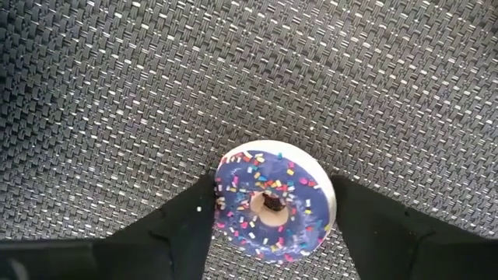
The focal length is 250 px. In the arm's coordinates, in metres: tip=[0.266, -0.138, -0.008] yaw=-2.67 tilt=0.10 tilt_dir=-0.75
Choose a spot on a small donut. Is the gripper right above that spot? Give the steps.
Small donut: pixel (275, 202)
Spot straight below the gripper: (275, 186)
Gap right in the picture: about -0.001 m
Gap up in the picture: about 0.000 m
Picture right, in the arm's axes = (cos(yaw), sin(yaw)) = (cos(-2.67), sin(-2.67)) = (-0.891, -0.454)
Picture up, in the arm's axes = (-sin(yaw), cos(yaw)) = (0.454, -0.891)
Move = gap right * picture right + gap up * picture up = -0.001 * (-0.891, -0.454) + 0.000 * (0.454, -0.891) = (0.001, 0.000) m
Goal = tip + move = (0.266, -0.138) + (0.001, 0.000) = (0.267, -0.138) m
Length of the move = sqrt(0.001^2 + 0.000^2) = 0.001 m
Lined up (within 0.02 m)? 0.001 < 0.02, so yes
